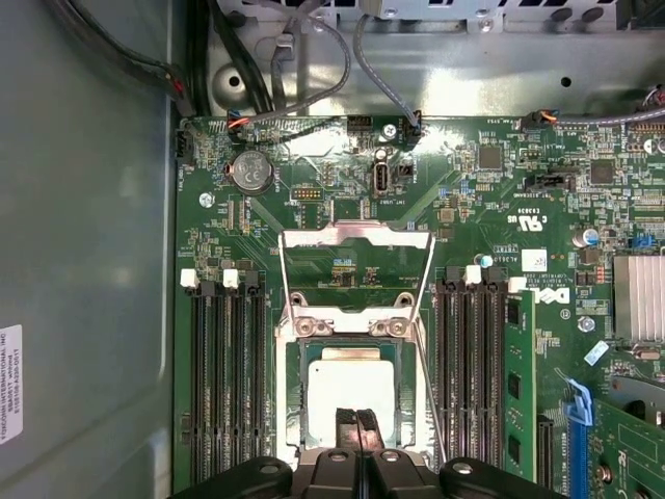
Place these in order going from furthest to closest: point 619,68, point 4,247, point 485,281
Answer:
point 619,68
point 485,281
point 4,247

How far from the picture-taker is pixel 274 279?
0.211 metres

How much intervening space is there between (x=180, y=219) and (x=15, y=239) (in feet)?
0.341

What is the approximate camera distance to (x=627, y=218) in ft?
0.689

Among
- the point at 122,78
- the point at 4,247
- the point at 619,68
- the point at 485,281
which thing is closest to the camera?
the point at 4,247

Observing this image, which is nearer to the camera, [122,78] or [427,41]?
[122,78]

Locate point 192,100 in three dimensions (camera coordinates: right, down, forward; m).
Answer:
(-0.074, -0.081, 0.216)

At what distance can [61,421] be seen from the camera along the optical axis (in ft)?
0.422

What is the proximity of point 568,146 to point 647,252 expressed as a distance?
0.068 metres

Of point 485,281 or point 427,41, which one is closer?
point 485,281

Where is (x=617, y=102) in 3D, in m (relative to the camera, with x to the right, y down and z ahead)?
(0.159, -0.084, 0.226)

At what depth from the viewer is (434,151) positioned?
0.698 ft

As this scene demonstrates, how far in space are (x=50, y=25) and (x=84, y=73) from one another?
0.059 ft

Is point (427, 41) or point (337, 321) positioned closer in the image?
point (337, 321)

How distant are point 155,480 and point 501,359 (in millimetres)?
183

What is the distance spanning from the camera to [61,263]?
129 mm

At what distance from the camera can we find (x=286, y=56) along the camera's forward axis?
0.230 meters

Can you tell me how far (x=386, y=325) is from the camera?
0.670ft

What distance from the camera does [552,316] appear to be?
0.209 m

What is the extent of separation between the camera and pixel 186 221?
0.697ft

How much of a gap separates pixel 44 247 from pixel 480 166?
191 millimetres

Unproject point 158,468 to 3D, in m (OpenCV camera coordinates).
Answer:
(-0.088, 0.108, 0.205)

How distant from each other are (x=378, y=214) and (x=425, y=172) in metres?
0.033
